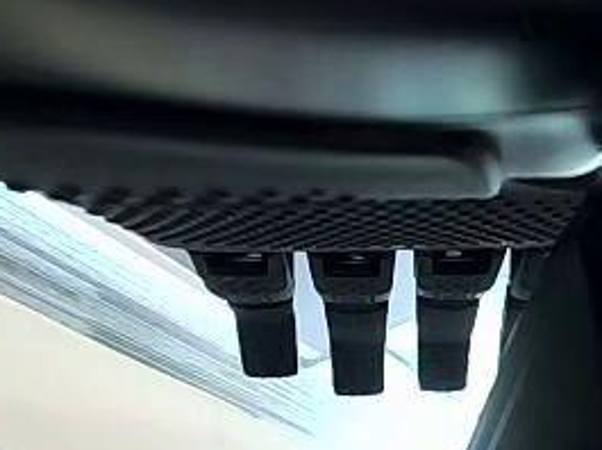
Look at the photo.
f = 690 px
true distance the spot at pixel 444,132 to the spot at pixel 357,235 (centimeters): 2.9
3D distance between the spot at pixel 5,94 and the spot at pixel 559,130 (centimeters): 5.0
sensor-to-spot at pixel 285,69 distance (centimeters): 6.0
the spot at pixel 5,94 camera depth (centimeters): 6.7
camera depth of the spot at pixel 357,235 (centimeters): 9.2
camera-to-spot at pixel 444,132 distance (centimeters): 6.6
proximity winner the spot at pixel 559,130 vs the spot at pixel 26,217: spot at pixel 559,130
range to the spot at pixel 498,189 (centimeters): 7.3
